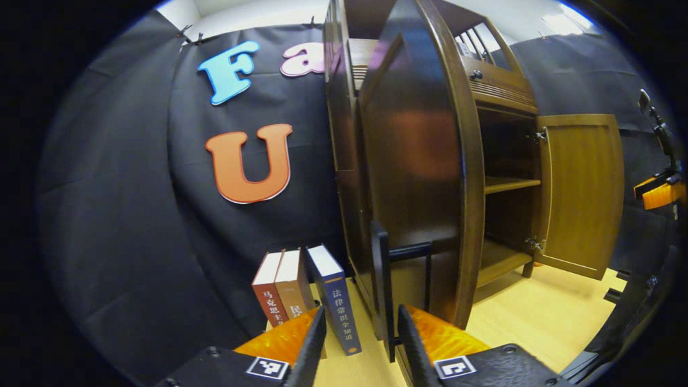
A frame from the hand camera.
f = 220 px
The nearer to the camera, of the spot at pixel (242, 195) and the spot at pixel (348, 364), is the spot at pixel (348, 364).
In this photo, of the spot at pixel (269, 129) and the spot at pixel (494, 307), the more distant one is the spot at pixel (269, 129).
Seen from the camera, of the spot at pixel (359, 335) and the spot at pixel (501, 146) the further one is the spot at pixel (501, 146).
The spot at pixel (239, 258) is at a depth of 71.1 centimeters.
